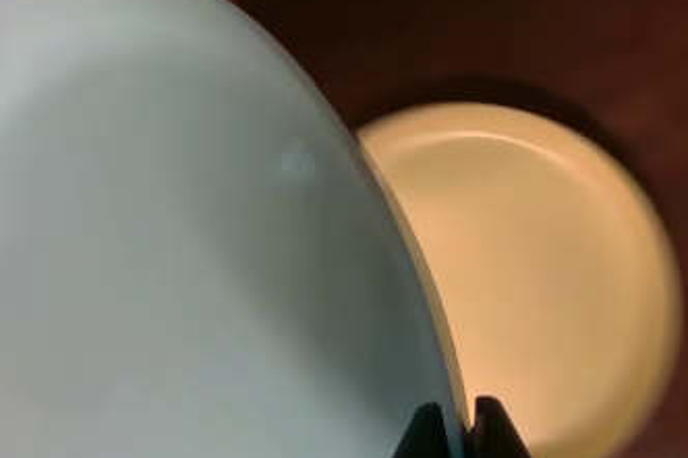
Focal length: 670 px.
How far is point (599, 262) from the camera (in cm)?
31.0
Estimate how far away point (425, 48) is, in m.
0.32
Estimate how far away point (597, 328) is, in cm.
31.3
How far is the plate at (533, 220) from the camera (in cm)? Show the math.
True size ≈ 17.3 cm
Edge pixels: (479, 105), (622, 447)
Size in the image = sqrt((622 - 479)^2 + (447 - 105)^2) = 371 px
Distance = focal length * true size / size in the image = 670 * 17.3 / 371 = 31.2 cm
